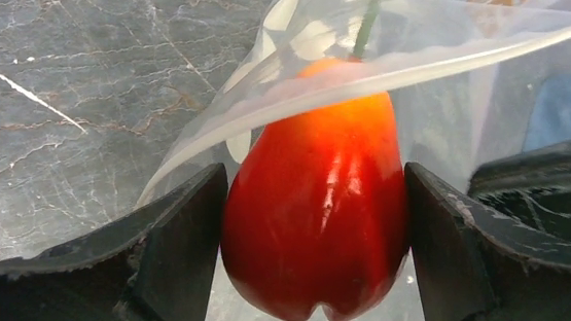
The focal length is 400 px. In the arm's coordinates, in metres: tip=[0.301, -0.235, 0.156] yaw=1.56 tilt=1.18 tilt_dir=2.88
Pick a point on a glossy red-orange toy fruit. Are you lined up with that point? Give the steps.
Glossy red-orange toy fruit: at (315, 223)
Where the gripper would land if it went straight down: (313, 172)
Error right in the image ≈ -0.019 m
Error up in the image ≈ -0.017 m
Image right, in the arm's axes = (cos(yaw), sin(yaw)) = (cos(1.56), sin(1.56)) = (0.011, 1.000)
Image up, in the arm's axes = (-sin(yaw), cos(yaw)) = (-1.000, 0.011)
Move = error right × image right + error up × image up = -0.019 × (0.011, 1.000) + (-0.017) × (-1.000, 0.011) = (0.017, -0.019) m
Target = tip + move = (0.301, -0.235) + (0.017, -0.019) = (0.318, -0.254) m
Distance to move = √(0.017² + (-0.019)²) = 0.025 m
Lined up (within 0.02 m)? 0.025 ≥ 0.02, so no
